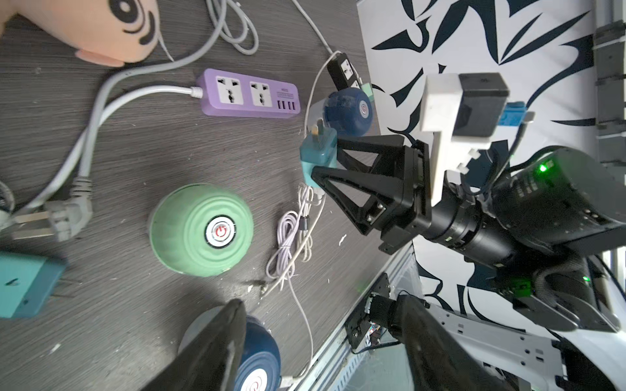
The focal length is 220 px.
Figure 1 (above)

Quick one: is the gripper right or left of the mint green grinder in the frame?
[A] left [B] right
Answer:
[B]
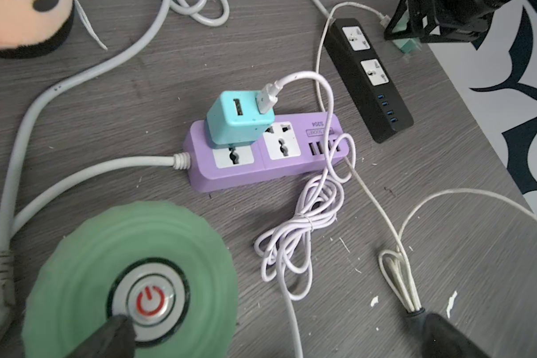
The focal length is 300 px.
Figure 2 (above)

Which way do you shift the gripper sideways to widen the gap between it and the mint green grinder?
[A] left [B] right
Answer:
[B]
